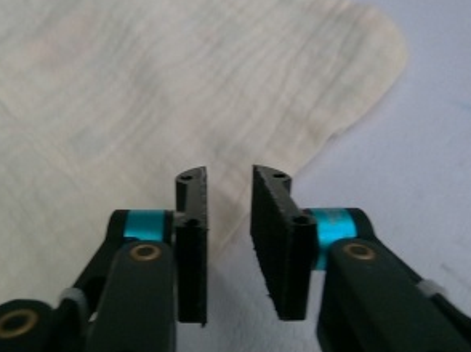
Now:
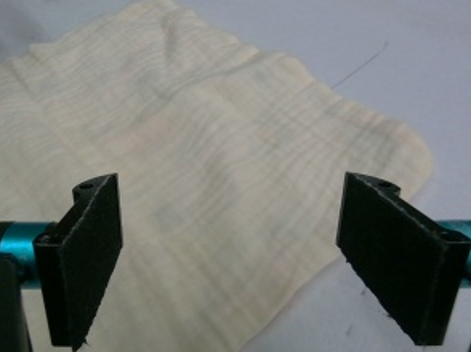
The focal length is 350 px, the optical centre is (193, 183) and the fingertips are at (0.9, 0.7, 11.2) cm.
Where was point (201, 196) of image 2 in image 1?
[126, 113]
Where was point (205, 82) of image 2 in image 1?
out of view
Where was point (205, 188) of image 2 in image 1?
[132, 103]
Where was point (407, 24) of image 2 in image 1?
out of view
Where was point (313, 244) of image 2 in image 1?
[265, 159]
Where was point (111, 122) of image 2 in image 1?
[11, 27]
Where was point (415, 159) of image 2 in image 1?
[388, 50]
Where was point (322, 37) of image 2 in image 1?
out of view
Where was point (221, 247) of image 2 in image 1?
[153, 174]
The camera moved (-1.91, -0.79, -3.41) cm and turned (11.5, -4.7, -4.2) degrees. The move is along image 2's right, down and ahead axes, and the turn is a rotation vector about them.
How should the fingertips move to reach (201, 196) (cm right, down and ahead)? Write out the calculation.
In image 1: (126, 113)
Lens distortion: small
With the camera's turn undone = (126, 113) rotated by (-11.5, 4.7, 4.2) degrees = (159, 181)
Parallax in x = 159 − 201 = -42 px
Pixels from centre = 159 − 193 = -34 px
Depth = (focal length × move right − pixels from centre × move ahead) ÷ parallax = (350 × (-1.91) − (-34) × (-3.41)) ÷ (-42) = (-668.5 − 115.94) ÷ (-42) = -784.44 ÷ (-42) = 18.7 cm
Right of the camera = (x − centre x) × depth ÷ focal length = (201 − 193) × 18.7 ÷ 350 = 0.4 cm
Down from the camera = (y − centre y) × depth ÷ focal length = (196 − 183) × 18.7 ÷ 350 = 0.7 cm
From the fingertips = (right, down, depth) − fingertips = (0.4, 0.7, 18.7) − (0.9, 0.7, 11.2) = (-0.5, 0.0, 7.5) cm
Between the fingers? no
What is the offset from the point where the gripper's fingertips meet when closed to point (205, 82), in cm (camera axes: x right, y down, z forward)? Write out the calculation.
In image 1: out of view, so can't triangulate
Estimated depth ≈ 24.8 cm
Right of the camera = (x − centre x) × depth ÷ focal length = (205 − 193) × 24.8 ÷ 350 = 0.9 cm
Down from the camera = (y − centre y) × depth ÷ focal length = (82 − 183) × 24.8 ÷ 350 = -7.2 cm
From the fingertips = (right, down, depth) − fingertips = (0.9, -7.2, 24.8) − (0.9, 0.7, 11.2) = (0.0, -7.9, 13.6) cm
Between the fingers? no
